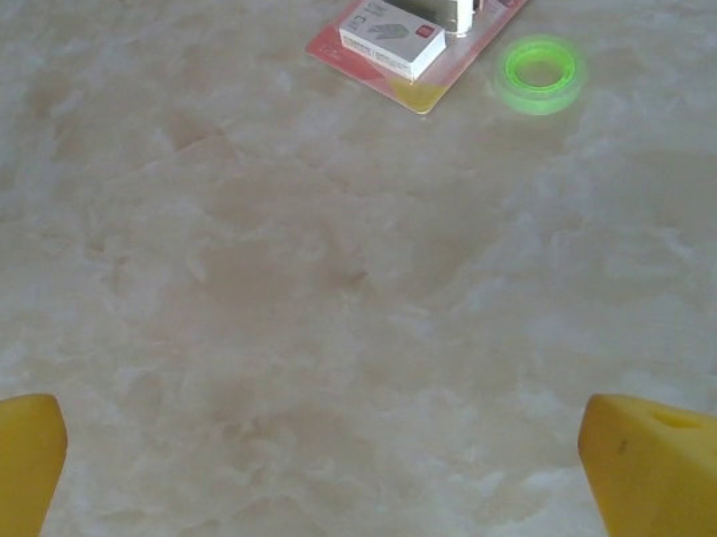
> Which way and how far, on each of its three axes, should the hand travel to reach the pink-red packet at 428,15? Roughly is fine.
right by 6 centimeters, up by 5 centimeters, forward by 27 centimeters
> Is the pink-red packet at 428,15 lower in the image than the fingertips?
no
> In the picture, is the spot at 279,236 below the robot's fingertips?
no
